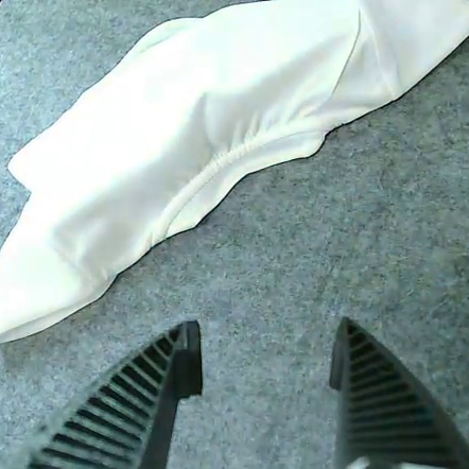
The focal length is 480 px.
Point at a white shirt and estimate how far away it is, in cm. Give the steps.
Pixel: (209, 127)
Opposite edges: (147, 34), (243, 177)
Size in pixels = sqrt((243 - 147)^2 + (177 - 34)^2) = 172 px
True size: about 11.7 cm
Distance from the camera = focal length * true size / size in pixels = 480 * 11.7 / 172 = 32.7 cm
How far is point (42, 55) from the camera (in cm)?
41.7
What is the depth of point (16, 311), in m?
0.312
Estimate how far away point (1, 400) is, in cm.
32.7
